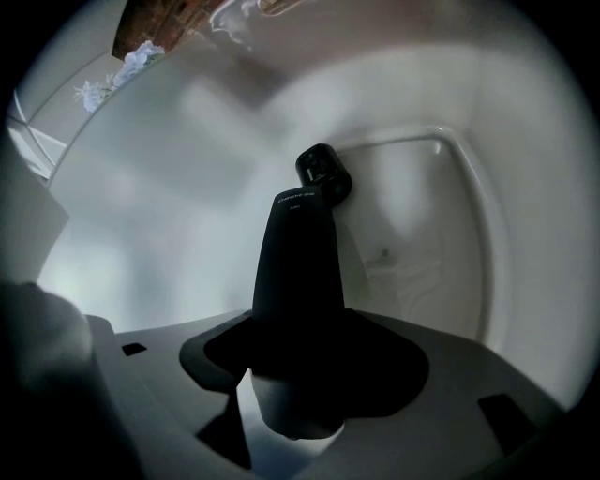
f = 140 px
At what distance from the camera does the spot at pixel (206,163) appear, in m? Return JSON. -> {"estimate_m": 0.259}
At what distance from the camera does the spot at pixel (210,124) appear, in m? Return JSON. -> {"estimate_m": 0.185}
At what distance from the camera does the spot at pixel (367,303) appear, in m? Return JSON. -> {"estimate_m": 0.121}
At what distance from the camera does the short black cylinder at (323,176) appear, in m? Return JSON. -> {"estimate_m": 0.150}
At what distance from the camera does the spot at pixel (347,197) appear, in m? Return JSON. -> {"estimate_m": 0.160}
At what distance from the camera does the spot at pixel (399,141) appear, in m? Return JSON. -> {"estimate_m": 0.137}
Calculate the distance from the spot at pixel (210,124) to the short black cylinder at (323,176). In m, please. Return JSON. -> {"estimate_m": 0.236}
